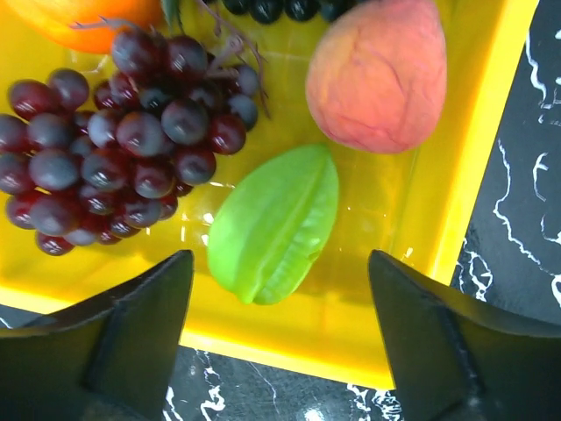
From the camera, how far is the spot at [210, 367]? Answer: 26.1 cm
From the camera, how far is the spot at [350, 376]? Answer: 17.3 cm
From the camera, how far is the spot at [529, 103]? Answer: 18.7 cm
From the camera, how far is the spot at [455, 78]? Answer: 15.9 cm
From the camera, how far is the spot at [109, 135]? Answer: 15.6 cm
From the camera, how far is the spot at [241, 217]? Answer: 17.4 cm
